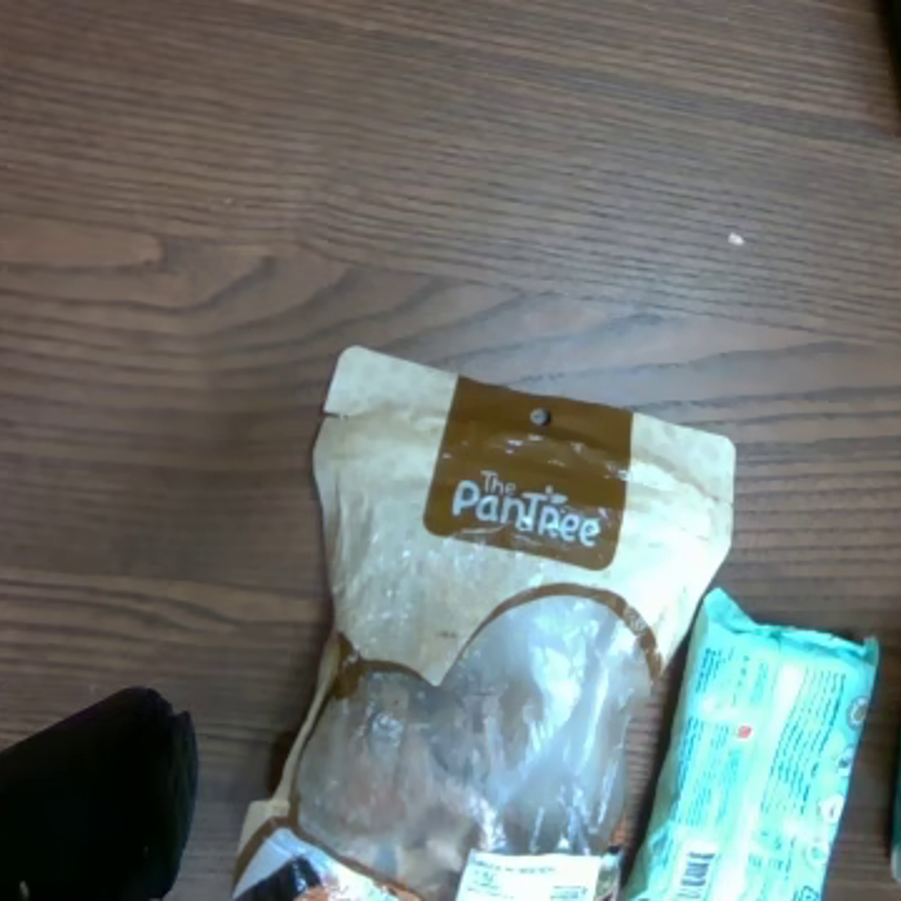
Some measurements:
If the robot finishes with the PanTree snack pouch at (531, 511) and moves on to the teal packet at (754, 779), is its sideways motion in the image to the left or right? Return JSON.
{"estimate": "right"}
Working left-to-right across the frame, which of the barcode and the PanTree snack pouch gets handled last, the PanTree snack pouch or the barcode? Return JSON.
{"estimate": "the barcode"}
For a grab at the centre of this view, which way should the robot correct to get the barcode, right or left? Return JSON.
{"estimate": "right"}
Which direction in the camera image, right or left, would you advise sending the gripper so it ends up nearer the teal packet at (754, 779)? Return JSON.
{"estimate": "right"}
